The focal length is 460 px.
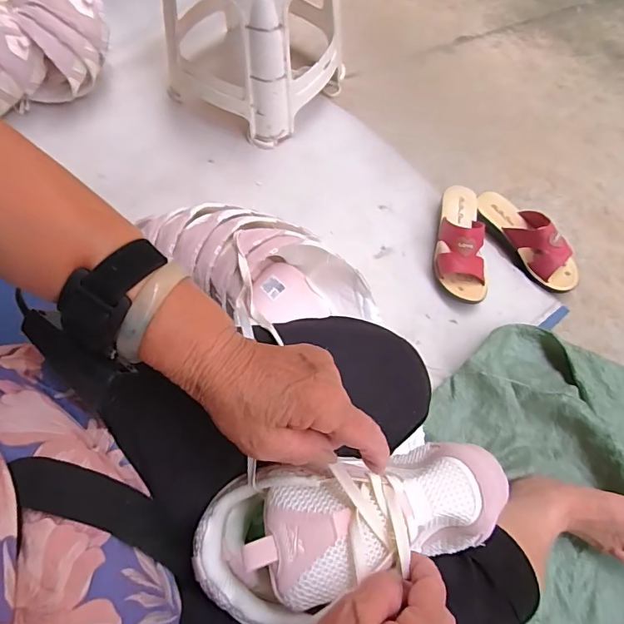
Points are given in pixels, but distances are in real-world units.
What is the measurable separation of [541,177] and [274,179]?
1.713ft

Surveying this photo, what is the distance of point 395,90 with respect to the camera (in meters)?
0.987

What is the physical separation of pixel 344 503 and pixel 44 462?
0.186 m

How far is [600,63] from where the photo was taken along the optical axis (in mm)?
1072

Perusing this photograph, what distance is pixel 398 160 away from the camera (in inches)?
35.52

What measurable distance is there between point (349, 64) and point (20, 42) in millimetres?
639

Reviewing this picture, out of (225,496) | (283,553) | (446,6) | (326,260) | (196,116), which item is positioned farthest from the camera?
(446,6)

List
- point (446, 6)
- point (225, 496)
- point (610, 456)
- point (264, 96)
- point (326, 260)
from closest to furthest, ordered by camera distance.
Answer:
1. point (225, 496)
2. point (326, 260)
3. point (610, 456)
4. point (264, 96)
5. point (446, 6)

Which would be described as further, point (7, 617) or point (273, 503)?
point (273, 503)

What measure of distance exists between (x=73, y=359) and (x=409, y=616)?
24.6 centimetres

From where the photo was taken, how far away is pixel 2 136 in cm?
24.4

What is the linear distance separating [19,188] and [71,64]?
783 millimetres

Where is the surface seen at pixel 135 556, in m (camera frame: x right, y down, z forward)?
(-0.106, 0.147, 0.279)

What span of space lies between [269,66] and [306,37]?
309 millimetres

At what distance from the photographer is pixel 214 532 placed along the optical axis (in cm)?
31.7

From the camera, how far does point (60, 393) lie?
0.315 metres

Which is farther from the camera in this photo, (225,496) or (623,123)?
(623,123)

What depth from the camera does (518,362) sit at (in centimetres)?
76.5

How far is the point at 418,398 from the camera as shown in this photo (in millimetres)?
395

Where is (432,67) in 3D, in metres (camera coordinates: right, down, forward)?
(0.266, -0.541, 1.029)

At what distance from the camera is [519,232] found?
2.675 ft

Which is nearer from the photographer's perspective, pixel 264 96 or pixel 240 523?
pixel 240 523

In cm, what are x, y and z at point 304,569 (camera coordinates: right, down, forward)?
(-0.4, 16.3, 29.4)
